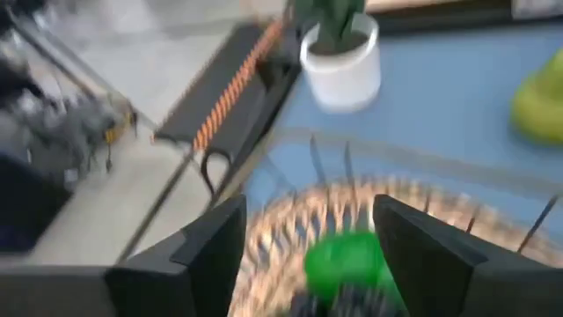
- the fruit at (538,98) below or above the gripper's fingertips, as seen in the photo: above
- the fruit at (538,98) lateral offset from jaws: 20.8 cm right
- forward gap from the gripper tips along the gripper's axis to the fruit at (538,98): 15.0 cm
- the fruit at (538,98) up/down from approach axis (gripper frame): 2.4 cm up
